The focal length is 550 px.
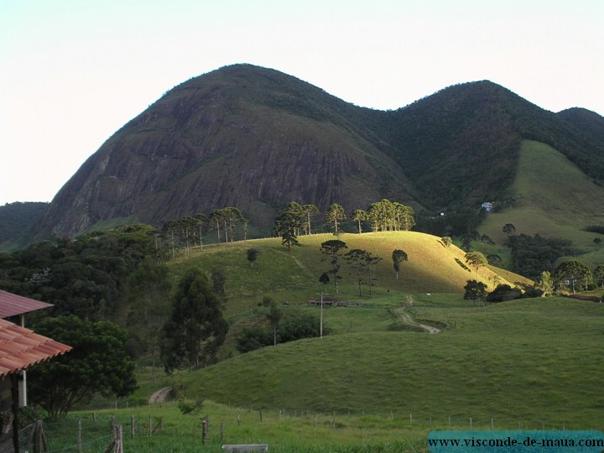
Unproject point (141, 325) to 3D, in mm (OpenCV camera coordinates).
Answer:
(-21630, 13384, 74500)

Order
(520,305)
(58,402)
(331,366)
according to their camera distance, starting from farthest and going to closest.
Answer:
(520,305), (331,366), (58,402)

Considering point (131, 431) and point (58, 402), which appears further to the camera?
point (58, 402)

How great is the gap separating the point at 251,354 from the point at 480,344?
22453mm

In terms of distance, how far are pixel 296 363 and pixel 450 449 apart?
33.9m

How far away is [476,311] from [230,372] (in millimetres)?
39205

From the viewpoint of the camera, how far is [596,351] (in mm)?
43094

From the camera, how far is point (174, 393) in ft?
164

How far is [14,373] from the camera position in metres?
14.9

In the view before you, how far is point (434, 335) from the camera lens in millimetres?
56219

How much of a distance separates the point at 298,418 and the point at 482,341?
2409 centimetres

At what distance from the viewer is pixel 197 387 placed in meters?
49.7

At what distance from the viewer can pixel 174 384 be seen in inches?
2050

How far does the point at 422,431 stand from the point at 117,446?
57.8 feet

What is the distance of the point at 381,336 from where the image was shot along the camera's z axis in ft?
187

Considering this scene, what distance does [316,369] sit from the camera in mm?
47844

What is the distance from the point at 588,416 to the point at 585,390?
456 cm

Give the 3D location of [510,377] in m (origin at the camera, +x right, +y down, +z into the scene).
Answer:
(15.02, 10.91, 39.88)

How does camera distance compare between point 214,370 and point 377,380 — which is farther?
point 214,370

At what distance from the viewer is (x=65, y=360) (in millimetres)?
31562

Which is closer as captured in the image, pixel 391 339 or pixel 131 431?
pixel 131 431

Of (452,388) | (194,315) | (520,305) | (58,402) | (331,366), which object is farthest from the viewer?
(520,305)

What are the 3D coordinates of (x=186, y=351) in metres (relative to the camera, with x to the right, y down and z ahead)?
(-13.07, 14.11, 62.69)
